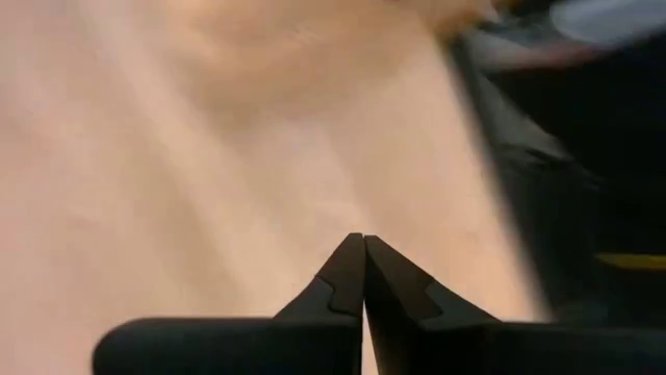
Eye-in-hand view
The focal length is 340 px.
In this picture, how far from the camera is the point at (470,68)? approx. 36.9 cm
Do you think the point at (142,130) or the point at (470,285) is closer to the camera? the point at (142,130)
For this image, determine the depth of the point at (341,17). approx. 32.8 cm
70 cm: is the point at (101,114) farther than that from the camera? no
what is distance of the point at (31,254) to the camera approx. 26.7 cm
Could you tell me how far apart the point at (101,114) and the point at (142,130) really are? approx. 3.2 cm
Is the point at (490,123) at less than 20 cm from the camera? no
